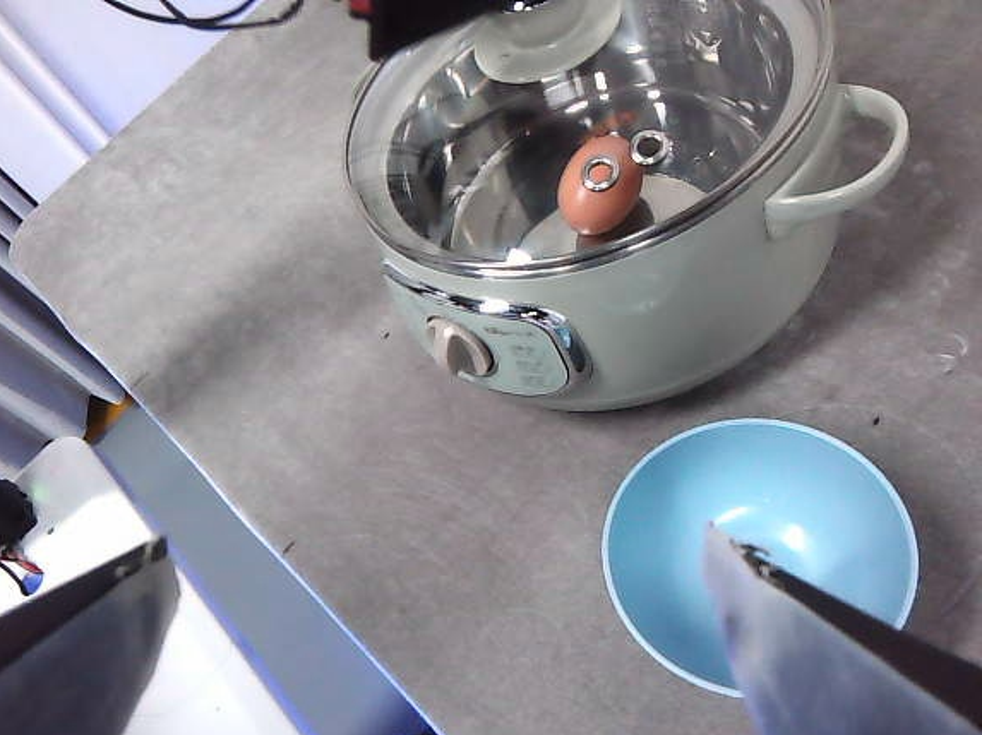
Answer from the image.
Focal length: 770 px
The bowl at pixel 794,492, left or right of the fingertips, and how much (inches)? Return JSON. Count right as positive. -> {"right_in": 6.3}
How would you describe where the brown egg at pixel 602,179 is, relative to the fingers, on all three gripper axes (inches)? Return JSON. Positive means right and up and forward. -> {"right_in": 3.2, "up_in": 1.5, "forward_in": 12.0}
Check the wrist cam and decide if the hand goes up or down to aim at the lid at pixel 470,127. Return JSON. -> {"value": "up"}
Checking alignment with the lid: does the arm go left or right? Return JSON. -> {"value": "right"}
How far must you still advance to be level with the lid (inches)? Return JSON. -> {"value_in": 15.0}
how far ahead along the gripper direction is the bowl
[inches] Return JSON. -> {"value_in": 7.9}
